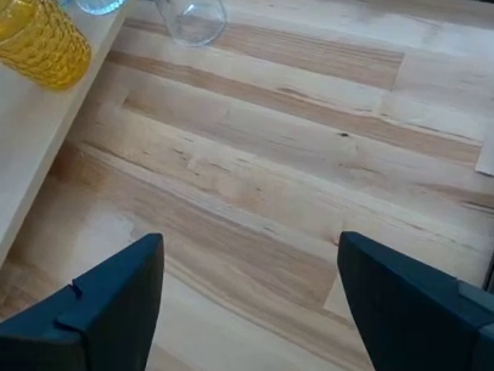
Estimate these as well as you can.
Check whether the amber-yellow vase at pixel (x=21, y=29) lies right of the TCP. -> nope
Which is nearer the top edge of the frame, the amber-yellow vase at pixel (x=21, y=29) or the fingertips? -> the amber-yellow vase at pixel (x=21, y=29)
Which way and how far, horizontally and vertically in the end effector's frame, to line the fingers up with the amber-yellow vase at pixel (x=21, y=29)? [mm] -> left by 158, up by 59
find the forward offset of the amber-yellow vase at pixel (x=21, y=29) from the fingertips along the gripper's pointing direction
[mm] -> 213
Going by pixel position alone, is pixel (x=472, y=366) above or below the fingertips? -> below
